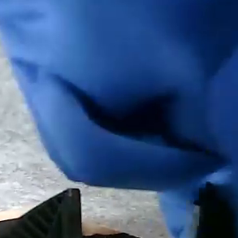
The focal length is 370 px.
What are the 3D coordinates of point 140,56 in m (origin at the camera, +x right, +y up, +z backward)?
(0.005, 0.014, -0.082)

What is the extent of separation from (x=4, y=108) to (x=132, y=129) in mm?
38

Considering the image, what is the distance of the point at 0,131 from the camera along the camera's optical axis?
4.57 inches

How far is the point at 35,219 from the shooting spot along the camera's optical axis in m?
0.107

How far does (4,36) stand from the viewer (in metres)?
0.079

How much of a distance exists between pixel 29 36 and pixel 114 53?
0.018 metres

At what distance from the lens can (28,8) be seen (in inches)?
2.86

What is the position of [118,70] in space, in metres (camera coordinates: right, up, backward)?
(0.000, 0.011, -0.085)

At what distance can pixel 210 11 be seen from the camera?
0.073m

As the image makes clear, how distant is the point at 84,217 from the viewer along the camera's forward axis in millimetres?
189

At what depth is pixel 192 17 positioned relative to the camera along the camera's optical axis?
2.93 inches

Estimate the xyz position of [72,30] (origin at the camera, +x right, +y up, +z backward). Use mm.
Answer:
(-10, 18, -76)

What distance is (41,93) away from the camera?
0.292 ft

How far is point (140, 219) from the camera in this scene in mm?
190

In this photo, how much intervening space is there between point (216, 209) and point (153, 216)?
0.084 meters
